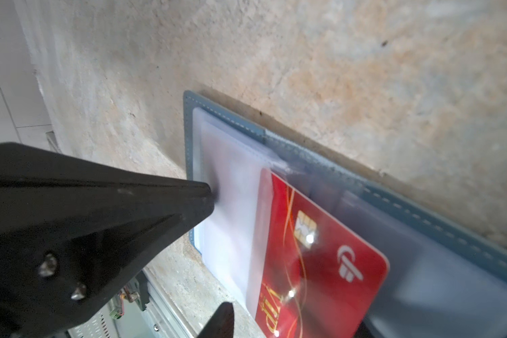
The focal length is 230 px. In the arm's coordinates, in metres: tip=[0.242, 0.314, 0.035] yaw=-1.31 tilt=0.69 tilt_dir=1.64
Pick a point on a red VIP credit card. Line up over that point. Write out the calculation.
Red VIP credit card: at (324, 270)
Where the gripper would land: (286, 307)
Error right in the image ≈ 0.018 m
Error up in the image ≈ 0.028 m
Image right, in the arm's axes = (cos(yaw), sin(yaw)) = (cos(-1.31), sin(-1.31)) = (0.258, -0.966)
Image up, in the arm's axes = (-sin(yaw), cos(yaw)) = (0.966, 0.258)
Move = error right · image right + error up · image up = 0.018 · (0.258, -0.966) + 0.028 · (0.966, 0.258) = (0.032, -0.010) m
Goal = tip + move = (0.242, 0.314) + (0.032, -0.010) = (0.274, 0.304) m
Distance to move = √(0.032² + (-0.010)²) = 0.034 m
Lined up before the move (within 0.02 m)? 0.034 ≥ 0.02, so no
